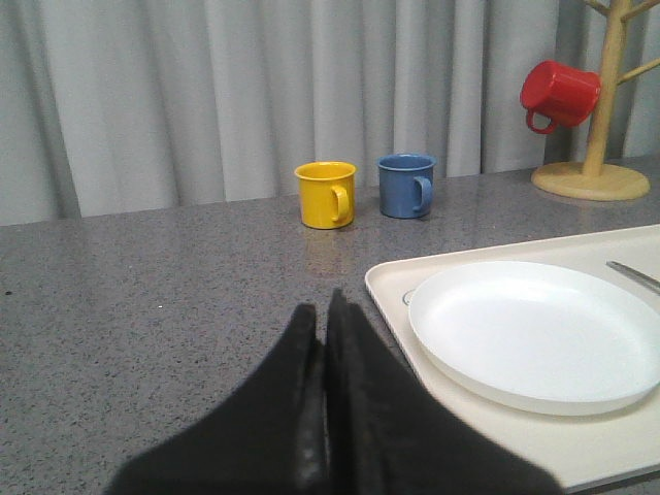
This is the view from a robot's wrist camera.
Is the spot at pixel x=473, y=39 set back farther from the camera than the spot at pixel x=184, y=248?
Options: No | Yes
Yes

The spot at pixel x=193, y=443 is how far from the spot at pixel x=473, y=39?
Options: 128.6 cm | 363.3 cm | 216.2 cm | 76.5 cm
76.5 cm

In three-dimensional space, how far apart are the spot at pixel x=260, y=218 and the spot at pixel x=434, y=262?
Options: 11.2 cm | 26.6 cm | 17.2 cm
26.6 cm

